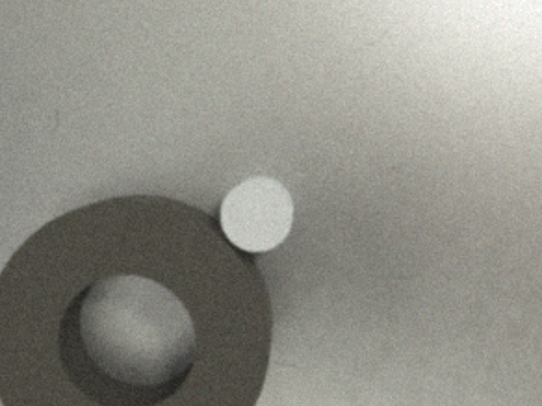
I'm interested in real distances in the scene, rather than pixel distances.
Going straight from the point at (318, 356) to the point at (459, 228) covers 0.05 m.
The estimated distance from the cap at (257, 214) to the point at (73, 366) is 0.06 m.
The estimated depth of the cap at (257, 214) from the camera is 0.18 m.
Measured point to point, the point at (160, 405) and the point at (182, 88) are 0.08 m apart.
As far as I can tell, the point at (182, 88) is 0.20 m from the camera.
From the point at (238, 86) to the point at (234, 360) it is 0.07 m.
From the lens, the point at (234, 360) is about 0.18 m away.
